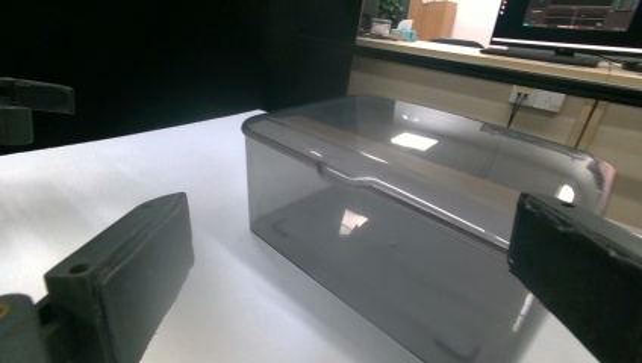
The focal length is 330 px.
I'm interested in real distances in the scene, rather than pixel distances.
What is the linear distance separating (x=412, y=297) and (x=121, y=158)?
396mm

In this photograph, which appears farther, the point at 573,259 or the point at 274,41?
the point at 274,41

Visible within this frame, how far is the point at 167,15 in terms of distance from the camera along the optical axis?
3.019ft

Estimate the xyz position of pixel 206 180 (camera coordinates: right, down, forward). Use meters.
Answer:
(-0.132, 0.000, 0.382)

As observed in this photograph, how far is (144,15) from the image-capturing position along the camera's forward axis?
0.86 metres

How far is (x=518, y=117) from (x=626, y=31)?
523 millimetres

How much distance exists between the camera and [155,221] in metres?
0.07

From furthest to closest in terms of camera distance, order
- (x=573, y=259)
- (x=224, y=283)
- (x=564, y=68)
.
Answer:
(x=564, y=68)
(x=224, y=283)
(x=573, y=259)

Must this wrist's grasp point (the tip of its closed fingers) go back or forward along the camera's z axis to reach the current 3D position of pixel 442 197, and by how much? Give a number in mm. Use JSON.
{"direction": "forward", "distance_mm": 58}

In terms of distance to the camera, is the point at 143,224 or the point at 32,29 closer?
the point at 143,224

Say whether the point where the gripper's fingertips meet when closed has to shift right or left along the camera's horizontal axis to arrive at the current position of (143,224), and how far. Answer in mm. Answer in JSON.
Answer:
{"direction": "left", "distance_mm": 47}

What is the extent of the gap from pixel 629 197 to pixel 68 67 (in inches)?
68.97

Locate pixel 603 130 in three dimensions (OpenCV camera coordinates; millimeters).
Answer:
(998, -176, 1150)

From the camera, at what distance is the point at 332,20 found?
1317 mm

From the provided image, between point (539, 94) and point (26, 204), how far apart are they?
1440mm

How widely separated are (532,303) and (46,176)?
0.47 meters

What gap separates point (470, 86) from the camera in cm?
136.0

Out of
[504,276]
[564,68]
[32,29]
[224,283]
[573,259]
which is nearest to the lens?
[573,259]

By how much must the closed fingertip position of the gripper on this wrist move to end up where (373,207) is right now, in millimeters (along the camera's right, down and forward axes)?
(21, 9, 76)

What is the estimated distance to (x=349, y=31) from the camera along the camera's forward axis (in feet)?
4.28

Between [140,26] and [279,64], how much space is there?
2.272 feet

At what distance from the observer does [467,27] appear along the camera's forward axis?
374.4 centimetres

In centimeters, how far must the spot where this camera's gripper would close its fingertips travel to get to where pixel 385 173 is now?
8.3

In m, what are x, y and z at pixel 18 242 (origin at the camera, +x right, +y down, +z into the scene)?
(-0.248, 0.051, 0.269)

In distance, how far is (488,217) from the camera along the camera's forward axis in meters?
0.16

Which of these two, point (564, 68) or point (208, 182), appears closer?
point (208, 182)

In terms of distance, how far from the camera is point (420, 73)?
1.48 meters
